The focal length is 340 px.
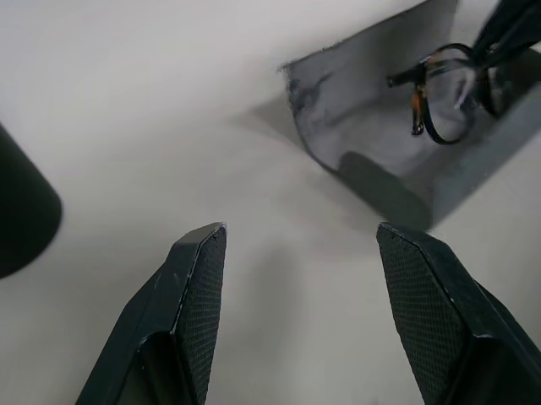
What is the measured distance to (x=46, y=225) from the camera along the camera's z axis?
0.167 meters

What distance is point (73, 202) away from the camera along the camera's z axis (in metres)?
0.181

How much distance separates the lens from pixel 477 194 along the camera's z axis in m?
0.174

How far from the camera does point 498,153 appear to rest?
0.175 m

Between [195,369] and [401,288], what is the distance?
0.052 meters

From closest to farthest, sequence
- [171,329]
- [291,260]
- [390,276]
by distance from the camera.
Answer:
1. [171,329]
2. [390,276]
3. [291,260]

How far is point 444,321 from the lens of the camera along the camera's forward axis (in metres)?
0.064

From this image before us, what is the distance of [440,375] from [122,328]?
6.2cm

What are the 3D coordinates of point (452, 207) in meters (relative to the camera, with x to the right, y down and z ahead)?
(0.090, 0.002, 0.165)

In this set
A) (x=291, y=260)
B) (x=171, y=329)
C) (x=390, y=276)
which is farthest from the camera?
(x=291, y=260)

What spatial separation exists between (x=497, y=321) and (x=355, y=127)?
0.160 m

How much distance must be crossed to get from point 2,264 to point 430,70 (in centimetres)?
24.5

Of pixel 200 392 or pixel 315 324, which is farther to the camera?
pixel 315 324

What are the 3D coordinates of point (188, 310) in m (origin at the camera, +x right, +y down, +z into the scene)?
(-0.016, 0.021, 0.066)

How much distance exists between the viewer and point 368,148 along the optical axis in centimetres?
19.6

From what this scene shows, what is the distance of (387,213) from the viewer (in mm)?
167

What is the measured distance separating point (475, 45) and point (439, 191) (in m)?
0.097

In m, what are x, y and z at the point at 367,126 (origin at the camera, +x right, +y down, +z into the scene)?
(0.059, -0.047, 0.204)

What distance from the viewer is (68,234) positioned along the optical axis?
17.0cm

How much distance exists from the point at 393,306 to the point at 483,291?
29mm

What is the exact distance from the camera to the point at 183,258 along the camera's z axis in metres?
0.073

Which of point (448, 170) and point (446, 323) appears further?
point (448, 170)
